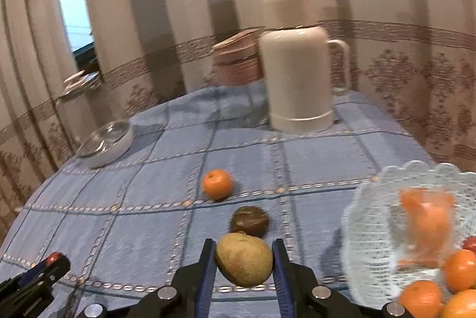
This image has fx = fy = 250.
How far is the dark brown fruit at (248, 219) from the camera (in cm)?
27.0
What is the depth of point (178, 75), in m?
0.611
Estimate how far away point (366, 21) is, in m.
0.451
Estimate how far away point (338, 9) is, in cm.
47.8
